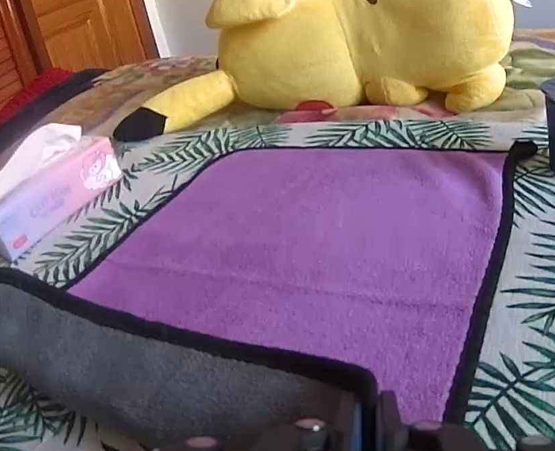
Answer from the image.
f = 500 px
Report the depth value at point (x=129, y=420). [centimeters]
approx. 17.7 cm
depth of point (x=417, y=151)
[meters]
approx. 0.408 m
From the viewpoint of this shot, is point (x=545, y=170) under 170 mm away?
no
